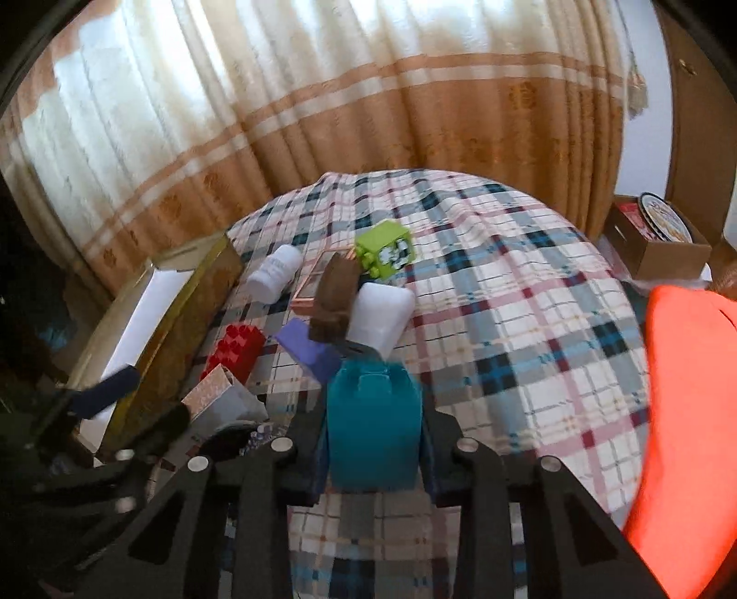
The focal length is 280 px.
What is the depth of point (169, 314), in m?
0.209
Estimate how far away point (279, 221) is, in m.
0.371
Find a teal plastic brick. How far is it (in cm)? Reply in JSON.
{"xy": [374, 414], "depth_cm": 8.6}
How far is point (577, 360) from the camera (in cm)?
13.1
